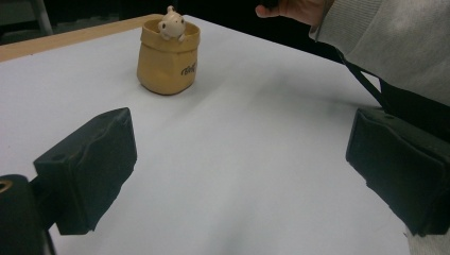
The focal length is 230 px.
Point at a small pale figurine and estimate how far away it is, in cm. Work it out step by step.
Location: (173, 24)
Edge pixels: (160, 22), (185, 24)
Size in the image = √((185 − 160)² + (24 − 22)²) = 25 px
Actual size ≈ 2.6 cm
Distance from the camera = focal length × actual size ÷ size in the image = 230 × 2.6 ÷ 25 = 23.9 cm
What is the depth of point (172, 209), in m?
0.19
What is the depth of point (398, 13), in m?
0.26
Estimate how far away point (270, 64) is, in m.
0.46
